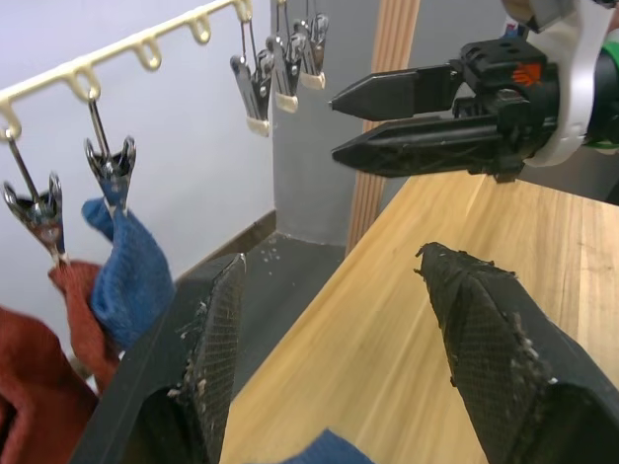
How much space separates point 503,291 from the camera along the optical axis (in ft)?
0.238

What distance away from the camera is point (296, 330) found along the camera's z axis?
0.346m

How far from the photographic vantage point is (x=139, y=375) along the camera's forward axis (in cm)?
5.9

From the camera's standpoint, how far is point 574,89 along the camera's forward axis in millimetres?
158

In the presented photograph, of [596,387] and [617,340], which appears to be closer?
[596,387]

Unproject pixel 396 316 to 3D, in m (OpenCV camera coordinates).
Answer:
(0.079, 0.077, 0.358)

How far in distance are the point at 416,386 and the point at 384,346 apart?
0.042 metres

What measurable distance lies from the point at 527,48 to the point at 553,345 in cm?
16.0

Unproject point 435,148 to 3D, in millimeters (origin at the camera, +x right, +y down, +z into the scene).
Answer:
(51, -34, 159)

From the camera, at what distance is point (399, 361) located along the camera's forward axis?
0.324 metres

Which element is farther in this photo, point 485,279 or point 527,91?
point 527,91

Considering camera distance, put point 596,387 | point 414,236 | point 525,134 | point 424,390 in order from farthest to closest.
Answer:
point 414,236 → point 424,390 → point 525,134 → point 596,387

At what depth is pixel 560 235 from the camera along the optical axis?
18.26 inches

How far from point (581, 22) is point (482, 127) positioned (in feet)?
0.172

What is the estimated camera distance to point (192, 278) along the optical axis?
79mm

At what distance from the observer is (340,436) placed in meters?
0.277

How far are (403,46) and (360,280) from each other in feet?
0.954

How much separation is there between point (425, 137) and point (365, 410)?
8.68 inches

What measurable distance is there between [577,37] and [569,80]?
0.63 inches

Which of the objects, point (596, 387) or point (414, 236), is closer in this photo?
point (596, 387)

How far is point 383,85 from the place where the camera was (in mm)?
210

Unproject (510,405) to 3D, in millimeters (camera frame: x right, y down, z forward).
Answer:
(34, 29, 65)

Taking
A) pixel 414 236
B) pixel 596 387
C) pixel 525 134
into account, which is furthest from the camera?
pixel 414 236
